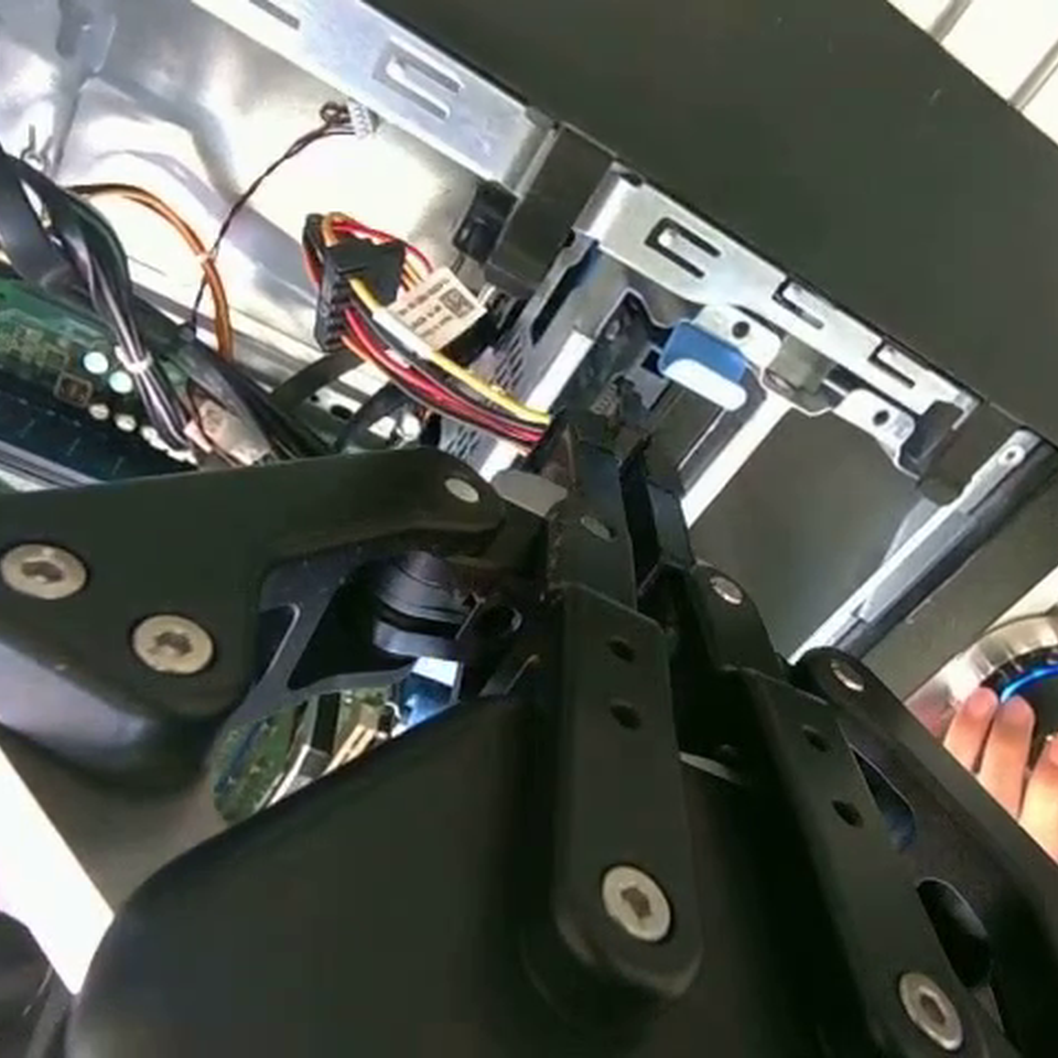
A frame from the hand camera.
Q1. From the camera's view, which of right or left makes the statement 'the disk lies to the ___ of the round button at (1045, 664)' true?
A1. left

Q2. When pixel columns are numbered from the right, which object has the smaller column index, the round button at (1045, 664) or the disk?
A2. the round button

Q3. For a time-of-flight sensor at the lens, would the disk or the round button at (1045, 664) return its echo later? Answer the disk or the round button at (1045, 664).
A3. the round button

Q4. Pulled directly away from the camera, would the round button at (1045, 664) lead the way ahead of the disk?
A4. yes

